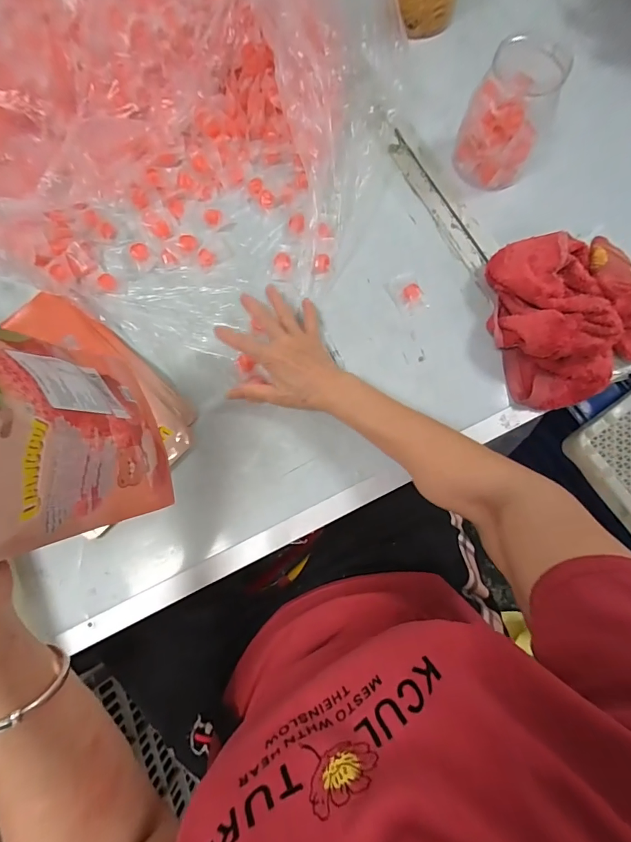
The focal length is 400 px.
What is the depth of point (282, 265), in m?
0.511
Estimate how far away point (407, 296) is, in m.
0.497
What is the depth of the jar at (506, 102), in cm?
49.1
